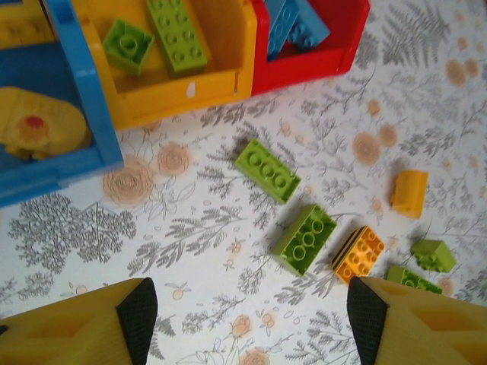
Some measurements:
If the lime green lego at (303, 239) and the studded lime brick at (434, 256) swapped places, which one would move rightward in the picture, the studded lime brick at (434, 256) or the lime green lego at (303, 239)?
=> the lime green lego
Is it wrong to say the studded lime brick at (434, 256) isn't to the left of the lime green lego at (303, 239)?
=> no
